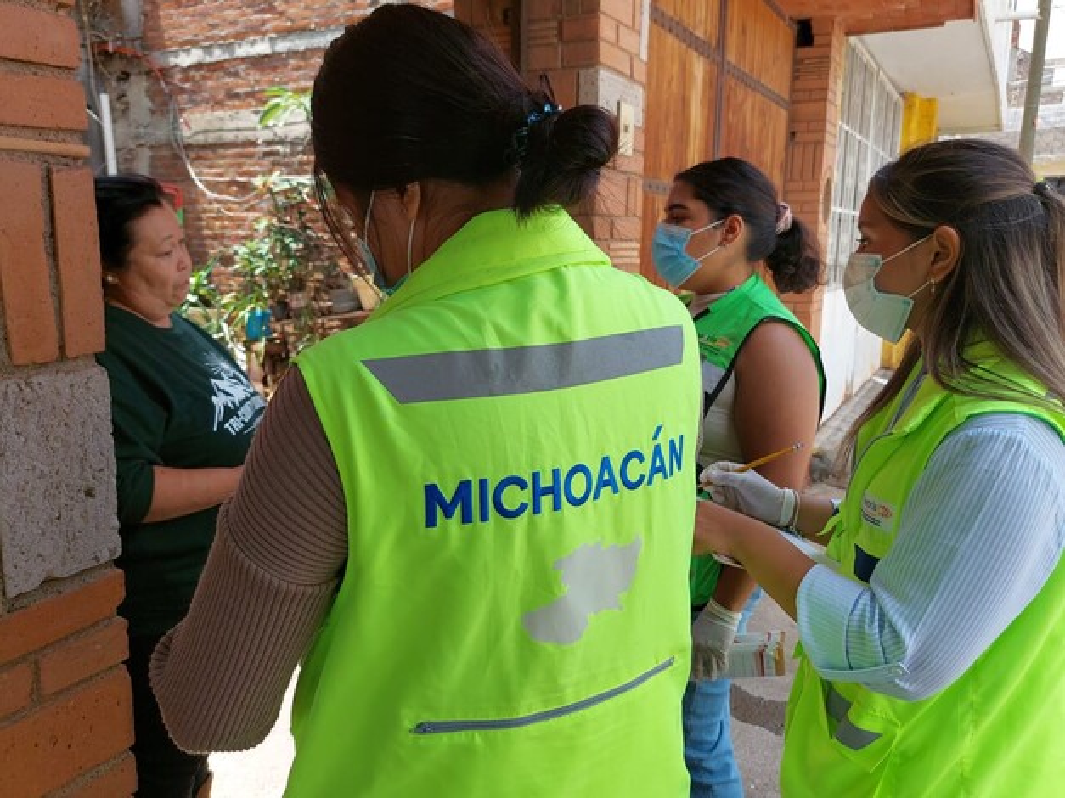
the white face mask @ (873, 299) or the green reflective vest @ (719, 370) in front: the white face mask
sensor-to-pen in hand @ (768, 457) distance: 1.74 m
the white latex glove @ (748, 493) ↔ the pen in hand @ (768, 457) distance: 0.07 m
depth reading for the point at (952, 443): 1.22 m
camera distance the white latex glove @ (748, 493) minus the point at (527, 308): 0.64 m
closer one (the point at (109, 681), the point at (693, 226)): the point at (109, 681)
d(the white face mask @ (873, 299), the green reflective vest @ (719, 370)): 0.39 m
